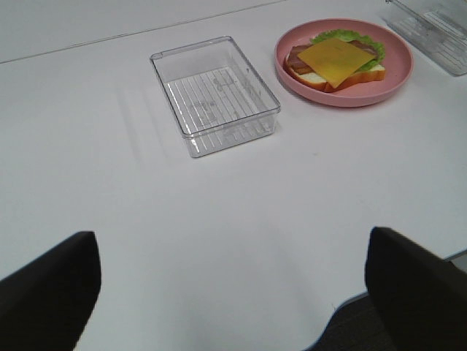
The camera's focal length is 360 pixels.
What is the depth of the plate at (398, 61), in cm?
53.9
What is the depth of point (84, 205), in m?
0.43
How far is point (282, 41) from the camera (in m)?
0.61
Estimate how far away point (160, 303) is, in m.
0.35
